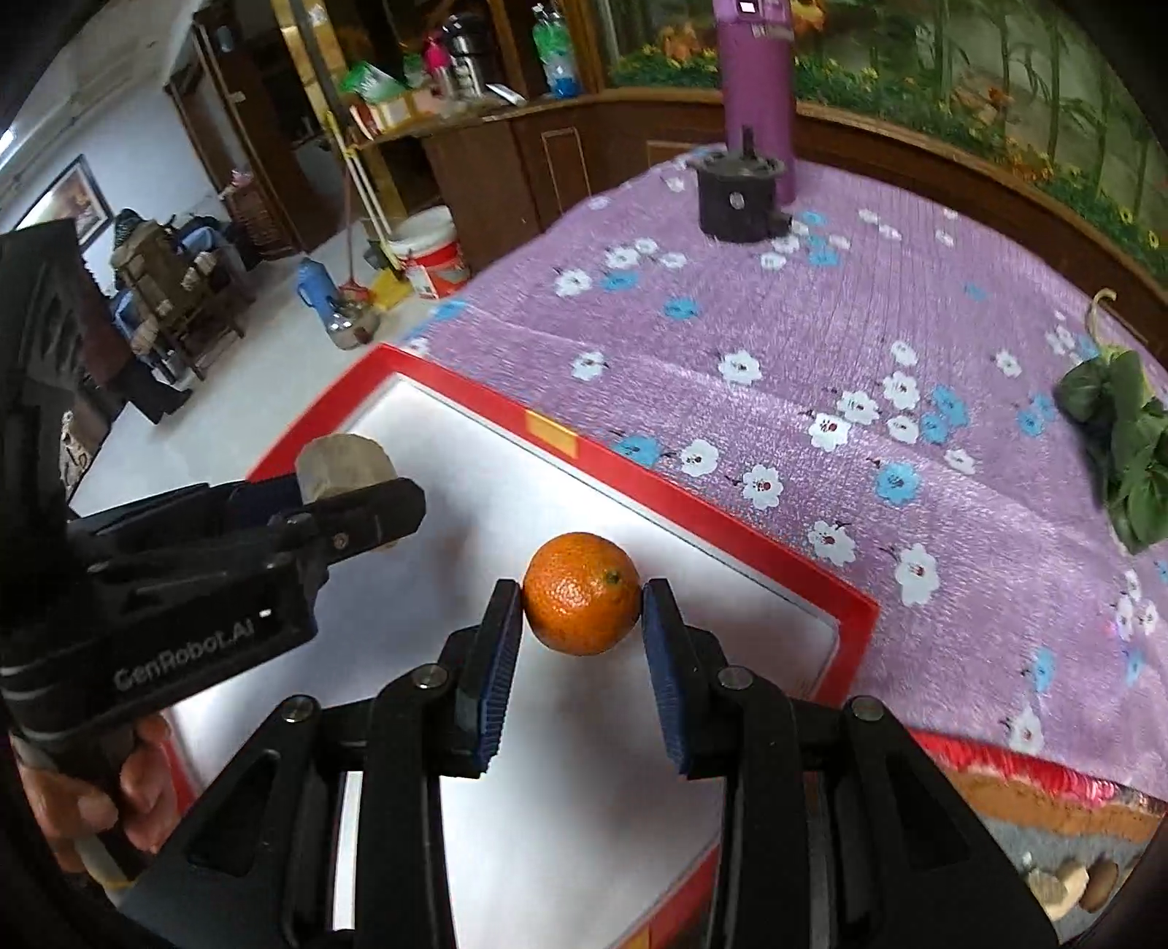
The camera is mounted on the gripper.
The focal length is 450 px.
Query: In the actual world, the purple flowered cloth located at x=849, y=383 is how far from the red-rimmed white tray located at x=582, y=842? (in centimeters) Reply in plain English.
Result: 22.9 centimetres
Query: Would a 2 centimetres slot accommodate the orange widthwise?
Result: No
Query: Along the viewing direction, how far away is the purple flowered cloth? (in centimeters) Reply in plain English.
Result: Around 19.4 centimetres.
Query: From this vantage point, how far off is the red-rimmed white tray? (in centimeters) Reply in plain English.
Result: The camera is 10.9 centimetres from the red-rimmed white tray.
